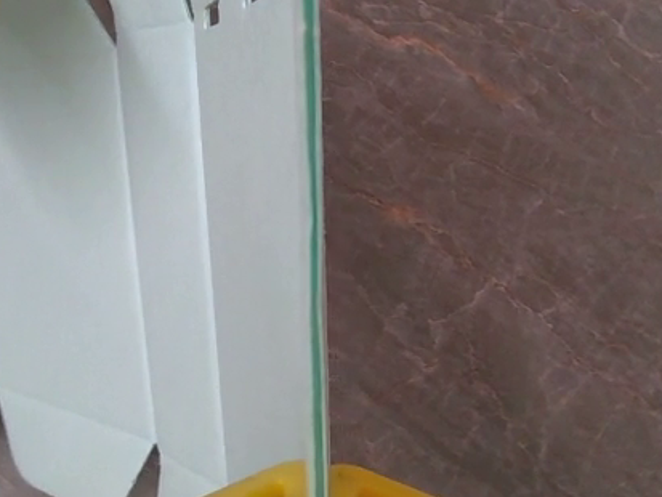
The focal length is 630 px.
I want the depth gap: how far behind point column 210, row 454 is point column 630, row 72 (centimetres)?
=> Close to 19.1 cm.
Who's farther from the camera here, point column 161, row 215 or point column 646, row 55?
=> Point column 646, row 55 is further away.
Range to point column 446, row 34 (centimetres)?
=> Around 38.8 cm.
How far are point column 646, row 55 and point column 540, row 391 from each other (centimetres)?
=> Around 23.0 cm.
